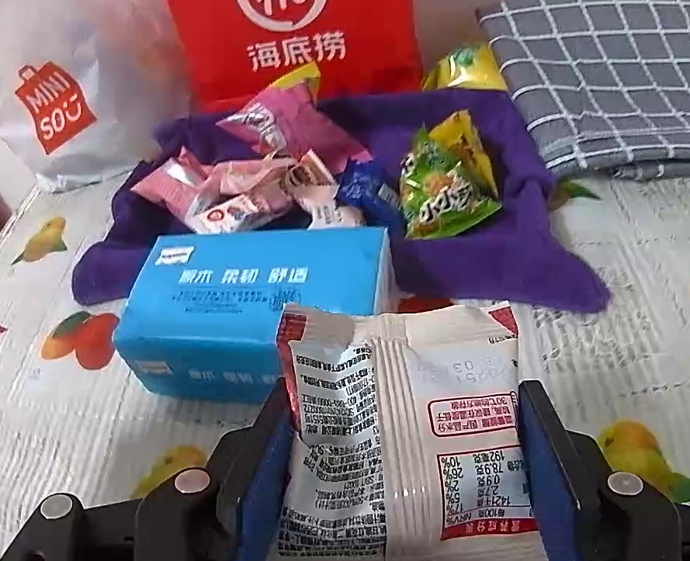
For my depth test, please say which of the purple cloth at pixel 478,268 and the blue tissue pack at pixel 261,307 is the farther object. purple cloth
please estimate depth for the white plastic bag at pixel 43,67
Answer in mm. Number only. 378
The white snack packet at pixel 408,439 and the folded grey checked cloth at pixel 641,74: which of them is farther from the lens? folded grey checked cloth
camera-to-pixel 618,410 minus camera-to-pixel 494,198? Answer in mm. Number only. -126
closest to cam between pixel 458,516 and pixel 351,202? pixel 458,516
